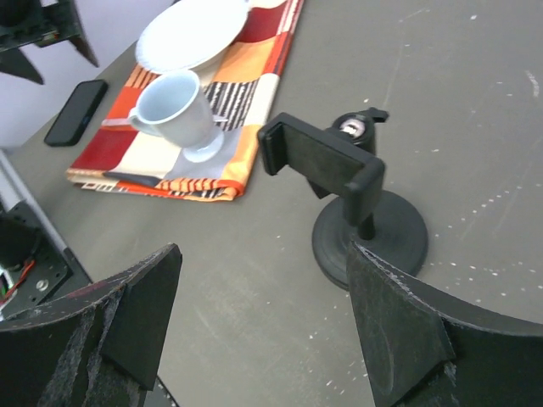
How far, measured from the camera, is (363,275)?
0.394 feet

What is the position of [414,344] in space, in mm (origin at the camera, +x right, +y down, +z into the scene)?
(35, 34, 81)

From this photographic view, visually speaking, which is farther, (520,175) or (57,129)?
(57,129)

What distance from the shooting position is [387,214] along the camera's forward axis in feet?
1.10

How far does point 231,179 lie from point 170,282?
0.28 m

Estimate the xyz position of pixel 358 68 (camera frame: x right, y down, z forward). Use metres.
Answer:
(0.120, -0.191, 0.456)

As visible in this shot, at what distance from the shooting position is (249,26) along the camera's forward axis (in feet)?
1.88

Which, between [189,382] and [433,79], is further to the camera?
[433,79]

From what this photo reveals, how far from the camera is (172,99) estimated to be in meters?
0.43

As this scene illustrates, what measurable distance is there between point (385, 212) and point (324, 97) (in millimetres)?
197

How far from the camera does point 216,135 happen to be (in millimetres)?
455

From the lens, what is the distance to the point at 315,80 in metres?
0.47

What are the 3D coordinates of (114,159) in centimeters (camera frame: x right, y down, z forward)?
(-24.1, -7.2, 51.0)

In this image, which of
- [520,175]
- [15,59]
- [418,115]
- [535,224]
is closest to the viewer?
[535,224]

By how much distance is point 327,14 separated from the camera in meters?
0.53

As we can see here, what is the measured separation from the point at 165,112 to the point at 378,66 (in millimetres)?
291

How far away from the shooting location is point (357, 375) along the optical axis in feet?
0.94

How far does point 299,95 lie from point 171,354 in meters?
0.36

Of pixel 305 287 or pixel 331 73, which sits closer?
pixel 305 287

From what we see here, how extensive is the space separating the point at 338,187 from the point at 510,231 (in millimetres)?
220

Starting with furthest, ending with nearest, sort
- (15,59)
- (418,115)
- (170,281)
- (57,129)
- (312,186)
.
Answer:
(57,129), (15,59), (418,115), (312,186), (170,281)

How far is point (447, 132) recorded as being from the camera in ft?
1.21

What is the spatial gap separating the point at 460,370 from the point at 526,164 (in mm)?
348
